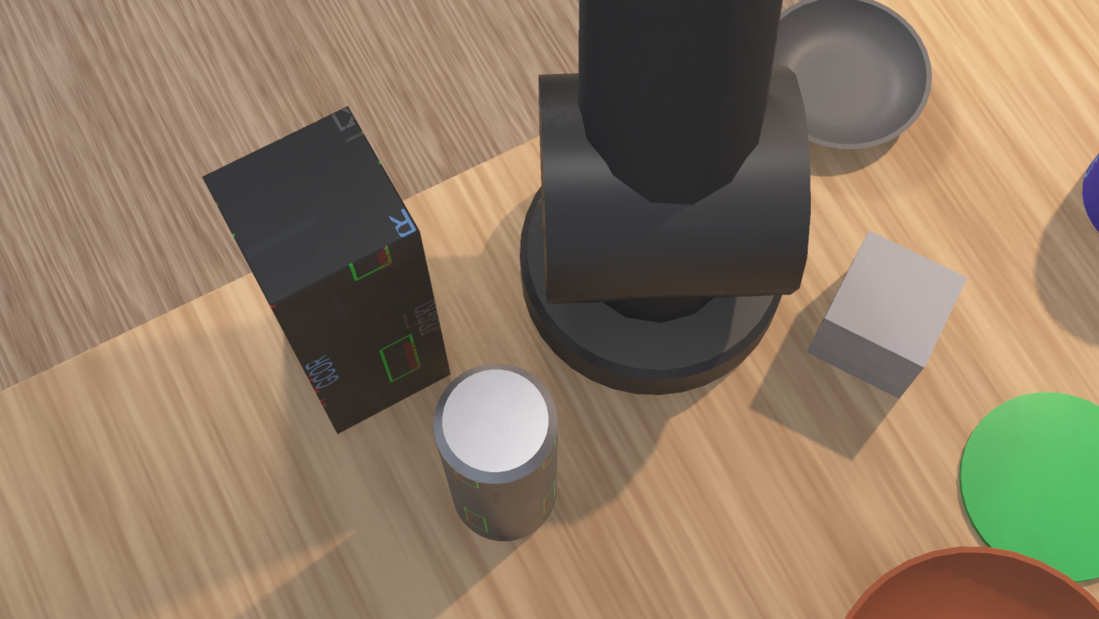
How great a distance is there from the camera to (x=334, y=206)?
58.1cm

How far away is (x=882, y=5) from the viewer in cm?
81.1

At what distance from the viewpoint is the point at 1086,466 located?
2.417ft

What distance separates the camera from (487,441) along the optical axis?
23.90 inches

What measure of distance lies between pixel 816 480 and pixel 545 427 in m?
0.193

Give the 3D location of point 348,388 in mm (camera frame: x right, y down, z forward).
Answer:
(-97, 38, 694)

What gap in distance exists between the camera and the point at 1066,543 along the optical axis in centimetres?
72.3

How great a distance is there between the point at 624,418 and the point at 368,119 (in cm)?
90.0

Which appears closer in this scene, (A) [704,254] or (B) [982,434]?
(A) [704,254]

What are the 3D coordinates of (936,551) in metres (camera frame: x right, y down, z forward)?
(0.186, 0.117, 0.695)

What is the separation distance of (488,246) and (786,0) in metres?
0.951

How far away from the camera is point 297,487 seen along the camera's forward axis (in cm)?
73.7

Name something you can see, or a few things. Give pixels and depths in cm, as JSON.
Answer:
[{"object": "box", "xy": [337, 265], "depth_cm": 57.2}, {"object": "bowl", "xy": [854, 70], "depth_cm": 81.5}]

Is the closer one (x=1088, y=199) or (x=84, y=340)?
(x=1088, y=199)

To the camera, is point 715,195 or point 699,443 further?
point 699,443

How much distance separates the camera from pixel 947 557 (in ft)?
2.282

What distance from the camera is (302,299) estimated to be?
22.69 inches

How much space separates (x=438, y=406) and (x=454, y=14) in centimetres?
107.5
